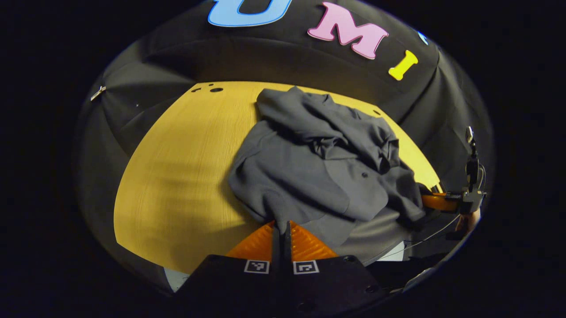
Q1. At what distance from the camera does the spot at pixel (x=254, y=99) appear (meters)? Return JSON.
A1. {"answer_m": 0.432}

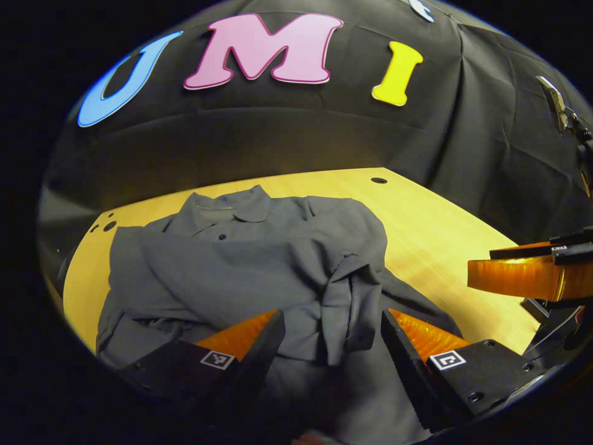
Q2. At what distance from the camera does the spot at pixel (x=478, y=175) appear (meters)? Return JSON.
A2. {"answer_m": 0.461}

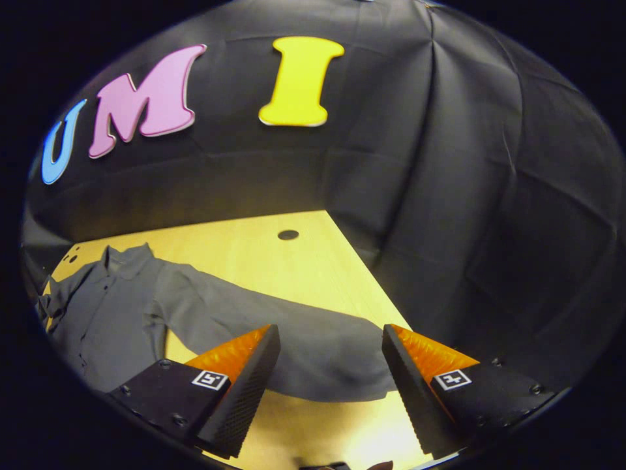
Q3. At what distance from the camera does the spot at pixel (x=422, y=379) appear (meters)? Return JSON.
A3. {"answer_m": 0.063}

